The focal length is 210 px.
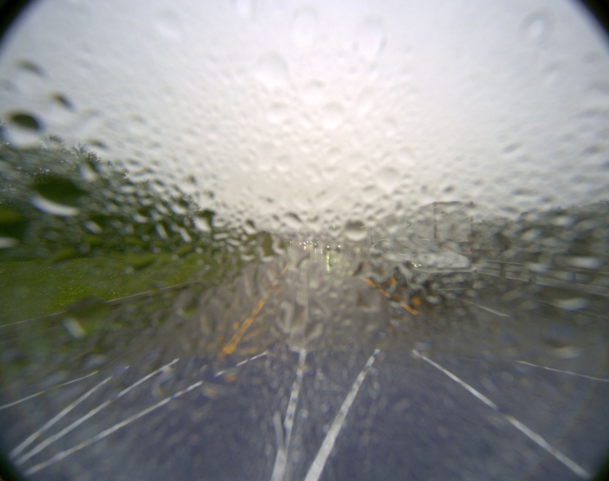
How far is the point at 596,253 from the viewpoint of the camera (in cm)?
1032

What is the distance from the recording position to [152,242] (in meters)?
26.7

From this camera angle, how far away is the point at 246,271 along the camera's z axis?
38.9 ft

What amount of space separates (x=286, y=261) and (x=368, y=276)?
9.02 meters

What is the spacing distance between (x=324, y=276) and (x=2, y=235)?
2623 centimetres

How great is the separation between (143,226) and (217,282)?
2348cm

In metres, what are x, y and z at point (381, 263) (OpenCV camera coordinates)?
(2.63, 0.71, 7.41)

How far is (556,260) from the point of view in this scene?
10.8 meters

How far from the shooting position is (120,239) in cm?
2570

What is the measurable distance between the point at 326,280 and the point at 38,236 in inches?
1026

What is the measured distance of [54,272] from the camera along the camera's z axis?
10.8 meters

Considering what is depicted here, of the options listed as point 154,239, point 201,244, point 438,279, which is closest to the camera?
point 438,279

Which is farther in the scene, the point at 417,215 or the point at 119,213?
the point at 119,213

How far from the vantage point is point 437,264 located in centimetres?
614

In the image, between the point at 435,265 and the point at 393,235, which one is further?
the point at 393,235

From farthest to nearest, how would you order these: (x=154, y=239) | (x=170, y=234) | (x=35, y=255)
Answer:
(x=170, y=234)
(x=154, y=239)
(x=35, y=255)

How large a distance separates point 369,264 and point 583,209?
44337mm

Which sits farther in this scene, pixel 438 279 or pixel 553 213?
pixel 553 213

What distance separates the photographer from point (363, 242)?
48.2 m

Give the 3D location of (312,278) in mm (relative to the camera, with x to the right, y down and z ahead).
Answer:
(285, 1575, 9374)

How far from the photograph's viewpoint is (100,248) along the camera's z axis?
22.0m

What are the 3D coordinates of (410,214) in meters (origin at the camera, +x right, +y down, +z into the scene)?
(8.65, -2.35, 17.59)

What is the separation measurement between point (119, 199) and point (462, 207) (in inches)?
1354
